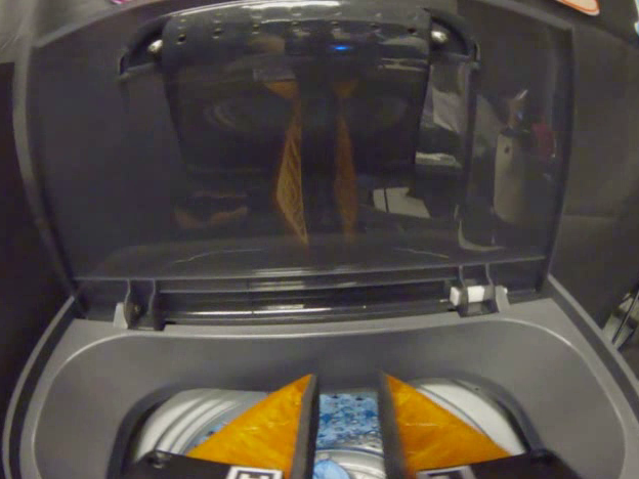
Of the two, the spot at pixel x=163, y=374 and the washing machine at x=104, y=382, the one nearest the camera is the washing machine at x=104, y=382.
The depth at the spot at pixel x=475, y=277 is 20.8 cm.
From where the picture was taken, the spot at pixel x=449, y=312 is about 20.0 cm away.
The distance from the camera to the spot at pixel x=407, y=217 is 19.7 cm.
Judging by eye, the spot at pixel x=552, y=368 is 15.2 cm from the camera.
The camera sees the spot at pixel x=600, y=240 at a depth of 47.1 cm.
